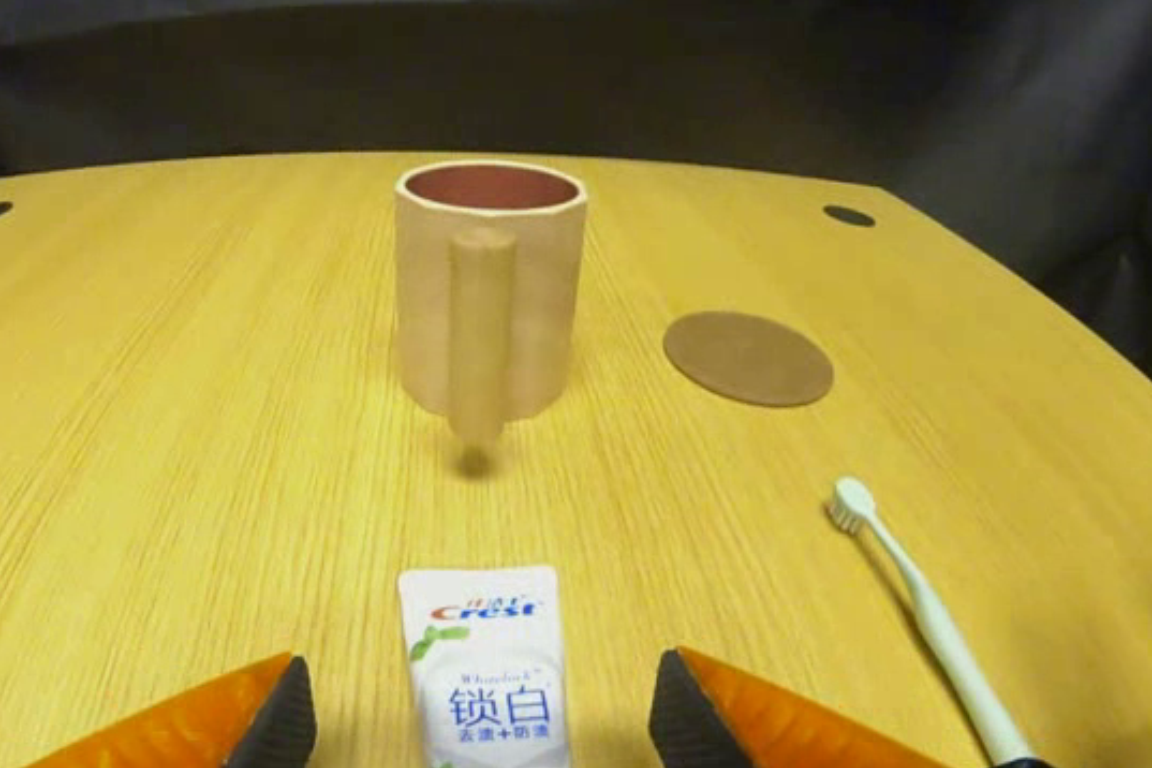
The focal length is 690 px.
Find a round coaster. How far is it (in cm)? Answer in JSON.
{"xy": [739, 352], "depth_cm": 32.0}
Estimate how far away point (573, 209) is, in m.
0.230
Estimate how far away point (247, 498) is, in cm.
22.8
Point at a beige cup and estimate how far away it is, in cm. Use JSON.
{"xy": [500, 267], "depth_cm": 20.3}
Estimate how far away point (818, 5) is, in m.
0.527
